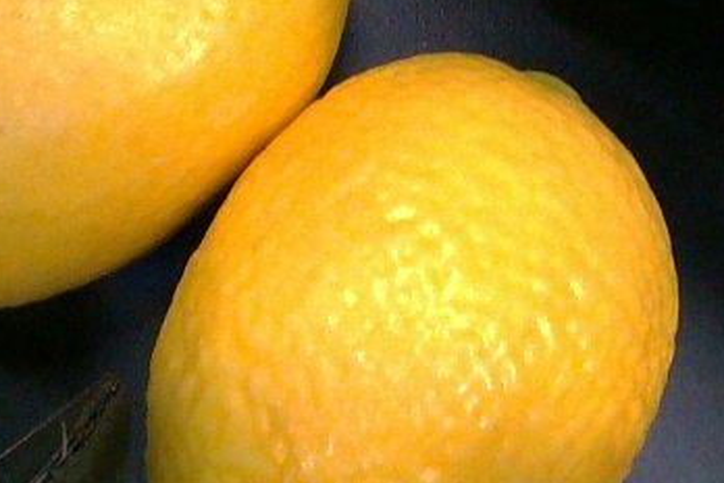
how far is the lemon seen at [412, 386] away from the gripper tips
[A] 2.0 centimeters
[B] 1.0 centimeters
[A] 2.0 centimeters
